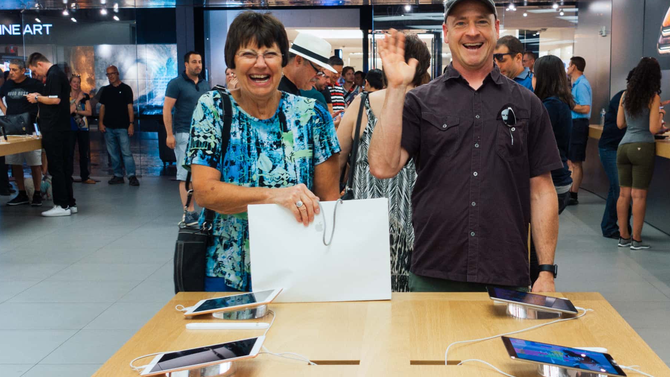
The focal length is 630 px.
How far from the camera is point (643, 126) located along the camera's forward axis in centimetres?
532

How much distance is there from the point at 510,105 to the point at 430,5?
7360 mm

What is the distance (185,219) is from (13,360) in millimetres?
1890

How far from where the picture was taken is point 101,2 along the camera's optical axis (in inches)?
359

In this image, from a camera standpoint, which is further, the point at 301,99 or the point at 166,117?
the point at 166,117

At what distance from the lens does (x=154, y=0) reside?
9.05m

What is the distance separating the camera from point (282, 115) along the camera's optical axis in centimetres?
205

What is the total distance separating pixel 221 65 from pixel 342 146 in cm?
780

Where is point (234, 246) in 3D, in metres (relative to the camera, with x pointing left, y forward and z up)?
(0.33, 2.14, -0.19)

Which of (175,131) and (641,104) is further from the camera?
(175,131)

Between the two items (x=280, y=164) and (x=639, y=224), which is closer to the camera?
(x=280, y=164)

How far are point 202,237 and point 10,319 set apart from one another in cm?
265

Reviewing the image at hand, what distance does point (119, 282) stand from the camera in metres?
4.87

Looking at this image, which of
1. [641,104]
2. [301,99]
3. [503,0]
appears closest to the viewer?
[301,99]

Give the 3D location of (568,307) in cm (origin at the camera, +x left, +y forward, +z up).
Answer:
(-65, 173, -33)

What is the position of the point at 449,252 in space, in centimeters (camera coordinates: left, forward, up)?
(-38, 204, -21)

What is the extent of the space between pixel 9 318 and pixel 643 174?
16.3 ft

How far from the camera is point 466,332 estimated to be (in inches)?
66.0

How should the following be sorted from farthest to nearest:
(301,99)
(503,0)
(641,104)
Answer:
(503,0) > (641,104) > (301,99)

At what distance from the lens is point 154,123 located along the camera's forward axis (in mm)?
10372

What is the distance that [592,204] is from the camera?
7.50 m

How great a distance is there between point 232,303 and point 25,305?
10.4 ft

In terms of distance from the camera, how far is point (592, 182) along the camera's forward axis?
831 centimetres
